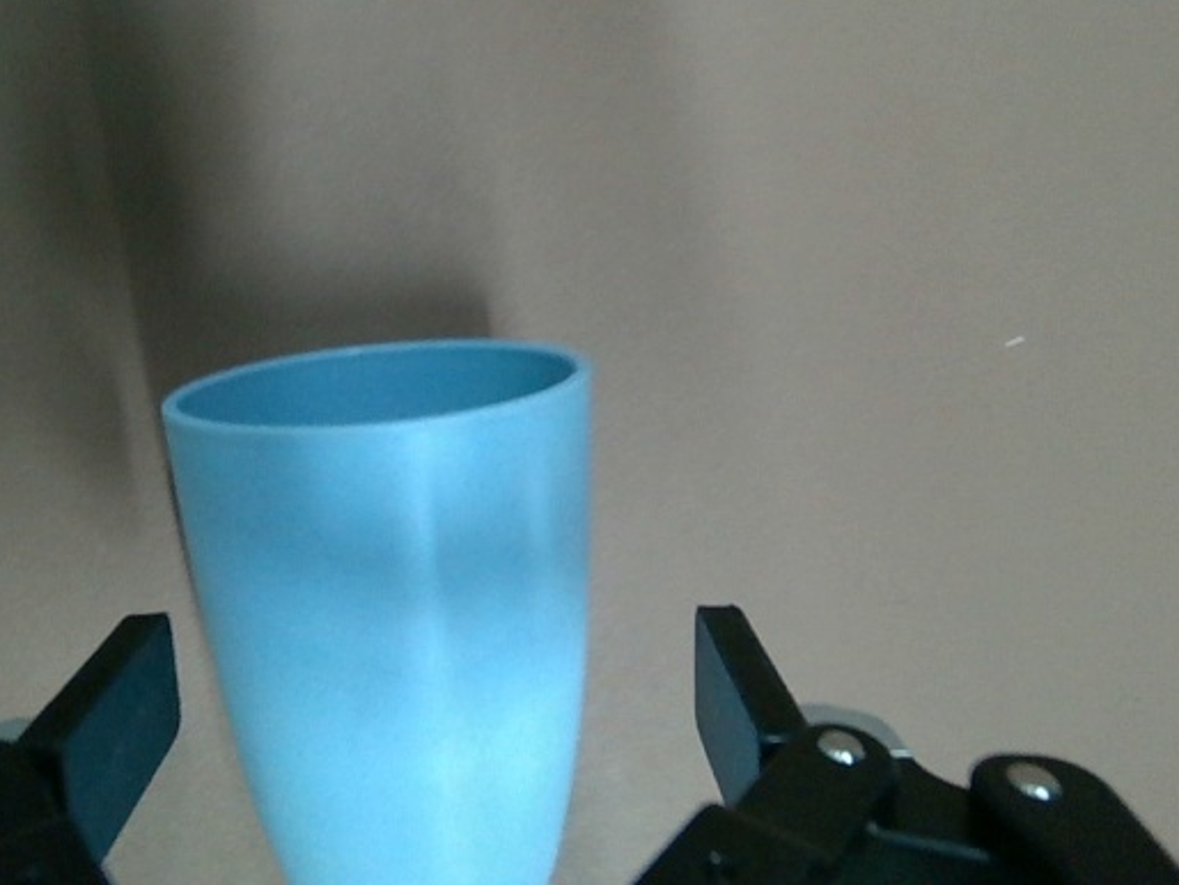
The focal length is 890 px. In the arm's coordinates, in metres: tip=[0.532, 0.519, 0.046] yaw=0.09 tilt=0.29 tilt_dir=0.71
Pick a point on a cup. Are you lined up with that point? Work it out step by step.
Cup: at (384, 500)
Where the gripper would land: (440, 661)
Gap right in the picture: about -0.013 m
Gap up in the picture: about 0.033 m
Picture right, in the arm's axes = (cos(yaw), sin(yaw)) = (cos(0.09), sin(0.09)) = (0.996, 0.090)
Picture up, in the arm's axes = (-sin(yaw), cos(yaw)) = (-0.090, 0.996)
Move = gap right * picture right + gap up * picture up = -0.013 * (0.996, 0.090) + 0.033 * (-0.090, 0.996) = (-0.016, 0.032) m
Target = tip + move = (0.532, 0.519) + (-0.016, 0.032) = (0.516, 0.551) m
Distance to move = sqrt((-0.016)^2 + 0.032^2) = 0.036 m
Lined up (within 0.02 m)? 0.036 >= 0.02, so no
